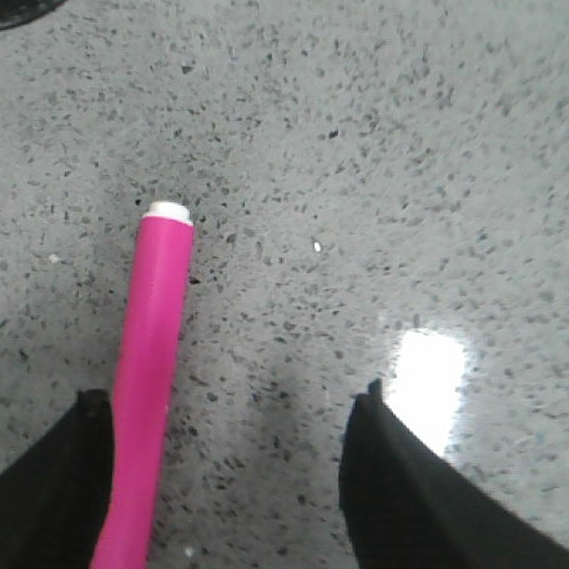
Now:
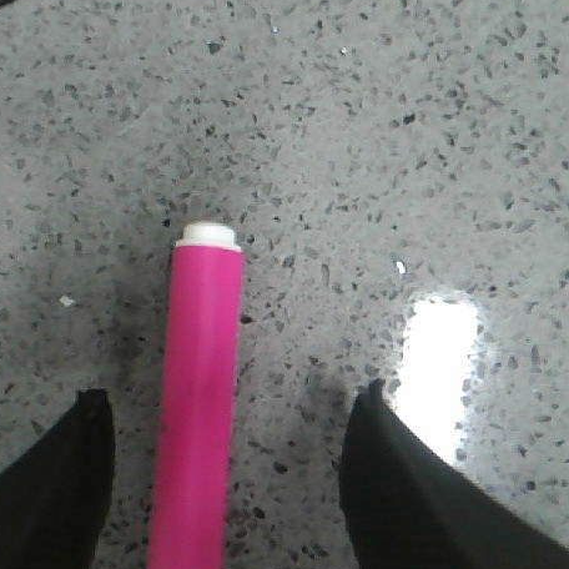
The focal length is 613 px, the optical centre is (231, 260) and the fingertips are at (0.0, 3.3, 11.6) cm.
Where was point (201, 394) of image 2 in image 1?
[151, 331]
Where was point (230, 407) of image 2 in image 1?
[176, 350]
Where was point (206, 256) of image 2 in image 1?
[164, 226]
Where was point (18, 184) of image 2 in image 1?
[23, 164]
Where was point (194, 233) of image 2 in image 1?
[156, 208]
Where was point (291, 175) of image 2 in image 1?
[238, 171]
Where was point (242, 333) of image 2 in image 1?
[190, 292]
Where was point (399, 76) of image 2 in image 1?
[328, 101]
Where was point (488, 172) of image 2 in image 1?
[390, 179]
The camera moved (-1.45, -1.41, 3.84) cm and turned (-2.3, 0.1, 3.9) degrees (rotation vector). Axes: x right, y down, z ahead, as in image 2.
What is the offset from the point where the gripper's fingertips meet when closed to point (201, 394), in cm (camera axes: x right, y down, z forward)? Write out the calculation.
In image 1: (151, 331)
Lens distortion: small
Corrected for the turn = (151, 331) rotated by (2.3, -0.1, -3.9) degrees = (154, 311)
Disparity in y = 311 - 394 = -83 px
Pixels from centre = 311 - 260 = 51 px
Depth = (focal length * move down - pixels from centre * move ahead) / disparity = (613 * (-1.41) - 51 * 3.84) / (-83) = (-864.33 - 195.84) / (-83) = -1060.17 / (-83) = 12.8 cm
Right of the camera = (x - centre x) * depth / focal length = (201 - 231) * 12.8 / 613 = -0.6 cm
Down from the camera = (y - centre y) * depth / focal length = (394 - 260) * 12.8 / 613 = 2.8 cm
From the fingertips = (right, down, depth) - fingertips = (-0.6, 2.8, 12.8) - (0.0, 3.3, 11.6) = (-0.6, -0.5, 1.2) cm
Would closing now pinch that exact spot? maybe
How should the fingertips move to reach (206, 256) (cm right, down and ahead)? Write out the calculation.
In image 1: (164, 226)
Lens distortion: small
Corrected for the turn = (164, 226) rotated by (2.3, -0.1, -3.9) degrees = (160, 206)
Disparity in y = 206 - 256 = -50 px
Pixels from centre = 206 - 260 = -54 px
Depth = (focal length * move down - pixels from centre * move ahead) / disparity = (613 * (-1.41) - (-54) * 3.84) / (-50) = (-864.33 - (-207.36)) / (-50) = -656.97 / (-50) = 13.1 cm
Right of the camera = (x - centre x) * depth / focal length = (206 - 231) * 13.1 / 613 = -0.5 cm
Down from the camera = (y - centre y) * depth / focal length = (256 - 260) * 13.1 / 613 = -0.1 cm
From the fingertips = (right, down, depth) - fingertips = (-0.5, -0.1, 13.1) - (0.0, 3.3, 11.6) = (-0.5, -3.4, 1.5) cm
Would closing now pinch that exact spot? no
